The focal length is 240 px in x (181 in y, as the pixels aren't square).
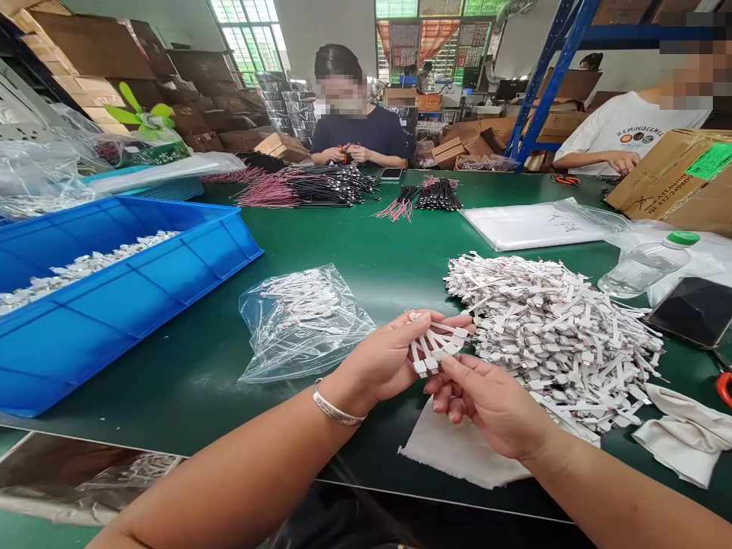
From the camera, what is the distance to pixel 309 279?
0.462m

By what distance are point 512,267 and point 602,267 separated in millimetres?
351

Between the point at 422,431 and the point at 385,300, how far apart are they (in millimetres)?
229

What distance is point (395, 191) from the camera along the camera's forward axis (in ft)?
2.801

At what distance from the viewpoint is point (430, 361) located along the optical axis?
231mm

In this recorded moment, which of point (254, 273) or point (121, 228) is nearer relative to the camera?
point (254, 273)

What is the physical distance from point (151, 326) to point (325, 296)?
0.255 meters

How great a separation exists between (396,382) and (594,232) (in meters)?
0.652

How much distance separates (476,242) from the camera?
1.781ft

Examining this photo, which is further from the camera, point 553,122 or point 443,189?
point 553,122

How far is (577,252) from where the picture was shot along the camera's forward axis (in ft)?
1.545

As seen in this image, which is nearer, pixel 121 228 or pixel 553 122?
pixel 121 228

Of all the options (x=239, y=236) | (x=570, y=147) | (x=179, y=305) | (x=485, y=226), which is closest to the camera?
(x=179, y=305)

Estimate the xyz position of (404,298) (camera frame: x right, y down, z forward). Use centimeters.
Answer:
(7.0, 5.5, 41.2)

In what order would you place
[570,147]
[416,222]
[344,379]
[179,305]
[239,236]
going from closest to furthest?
[344,379] → [179,305] → [239,236] → [416,222] → [570,147]

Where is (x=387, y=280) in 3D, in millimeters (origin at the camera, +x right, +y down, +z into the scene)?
(44, 16, 451)

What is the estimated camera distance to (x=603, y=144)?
0.818 m

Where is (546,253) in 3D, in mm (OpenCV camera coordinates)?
(410, -64, 483)

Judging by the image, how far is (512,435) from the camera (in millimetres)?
173

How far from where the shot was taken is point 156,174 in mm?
754

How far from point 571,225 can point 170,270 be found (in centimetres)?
84.9

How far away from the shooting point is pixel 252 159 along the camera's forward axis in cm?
109.2

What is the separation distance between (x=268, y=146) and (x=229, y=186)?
1.895 metres
